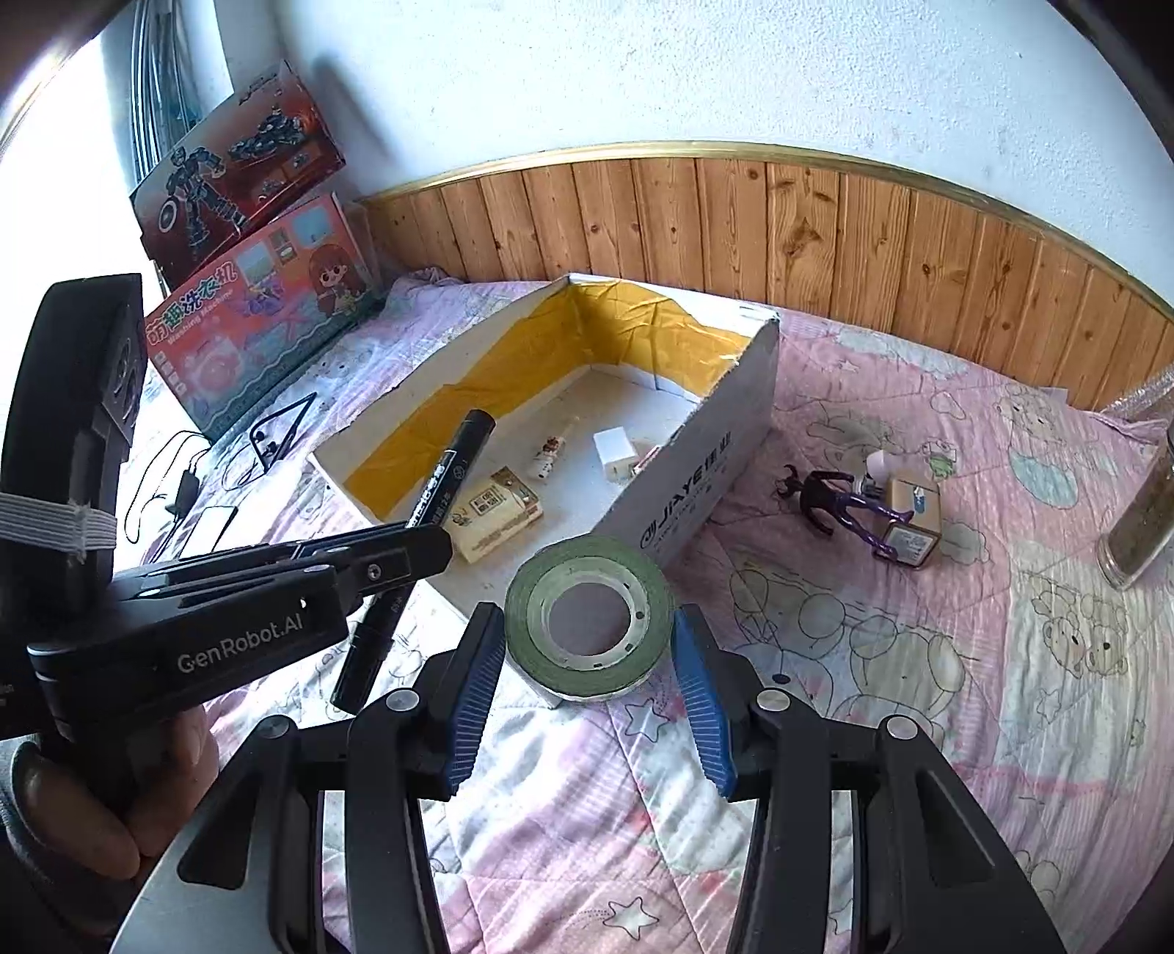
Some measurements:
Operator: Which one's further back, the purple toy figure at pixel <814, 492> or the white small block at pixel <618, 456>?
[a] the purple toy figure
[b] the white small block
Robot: [b]
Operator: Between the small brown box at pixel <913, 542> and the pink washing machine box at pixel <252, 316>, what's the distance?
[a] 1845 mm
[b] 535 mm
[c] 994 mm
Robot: [c]
